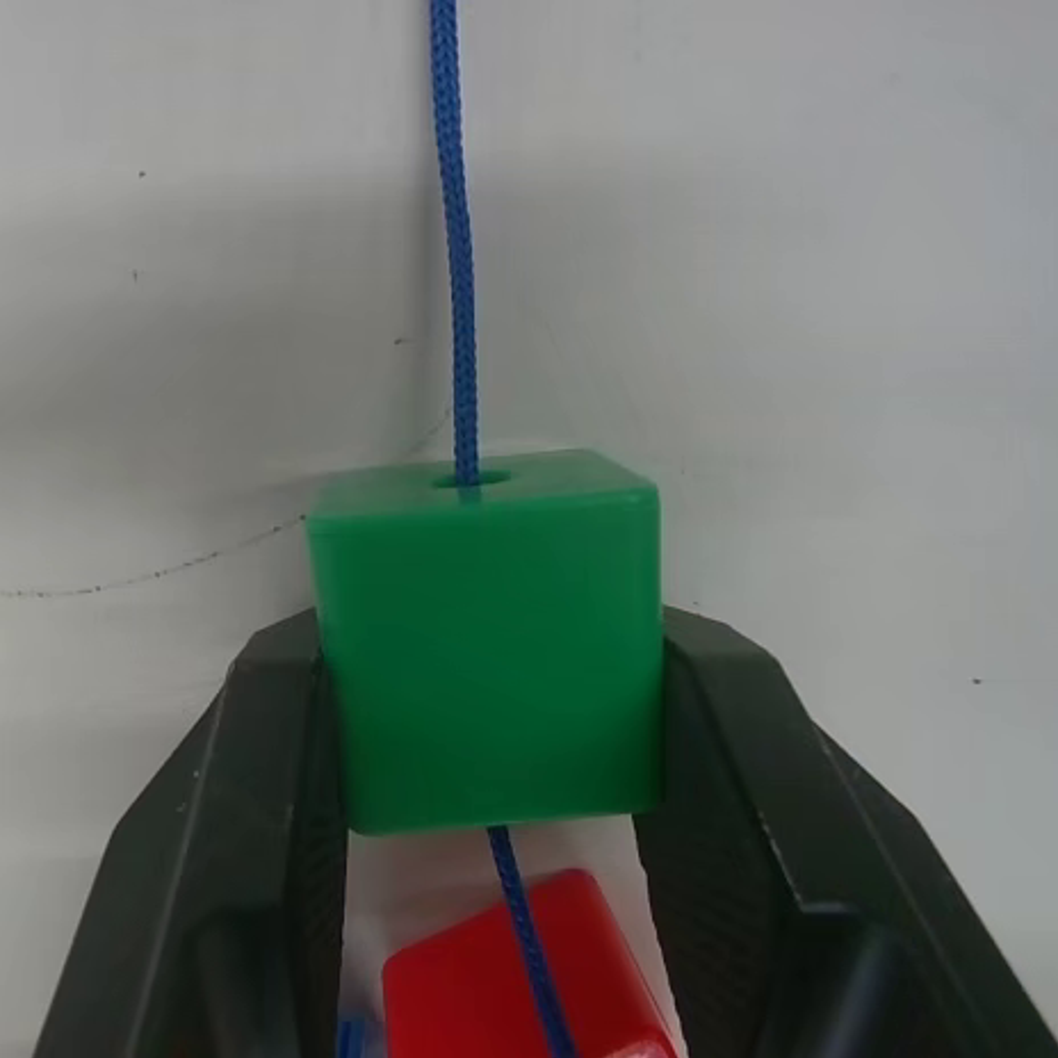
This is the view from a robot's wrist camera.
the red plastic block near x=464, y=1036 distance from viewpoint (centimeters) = 9.9
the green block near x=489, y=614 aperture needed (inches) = 1.1
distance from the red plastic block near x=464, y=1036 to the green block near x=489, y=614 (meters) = 0.054
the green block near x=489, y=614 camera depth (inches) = 3.0
